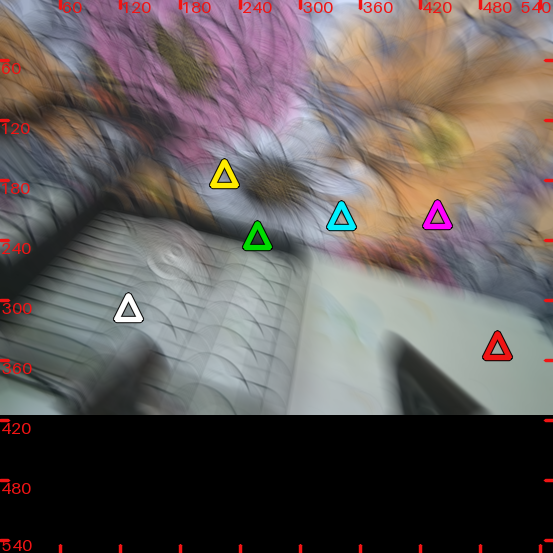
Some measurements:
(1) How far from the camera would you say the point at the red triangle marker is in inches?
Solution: 14.9 inches
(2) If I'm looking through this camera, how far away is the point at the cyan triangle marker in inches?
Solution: 17.2 inches
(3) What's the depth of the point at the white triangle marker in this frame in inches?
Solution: 13.9 inches
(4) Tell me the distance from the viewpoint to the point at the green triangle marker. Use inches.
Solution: 17.1 inches
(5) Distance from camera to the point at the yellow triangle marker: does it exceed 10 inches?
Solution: yes
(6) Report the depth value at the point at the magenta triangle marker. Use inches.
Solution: 15.2 inches
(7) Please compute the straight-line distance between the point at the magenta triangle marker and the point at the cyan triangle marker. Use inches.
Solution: 6.0 inches
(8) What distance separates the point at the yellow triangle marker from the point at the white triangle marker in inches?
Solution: 10.3 inches
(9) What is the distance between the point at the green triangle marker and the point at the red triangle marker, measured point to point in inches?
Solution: 17.2 inches
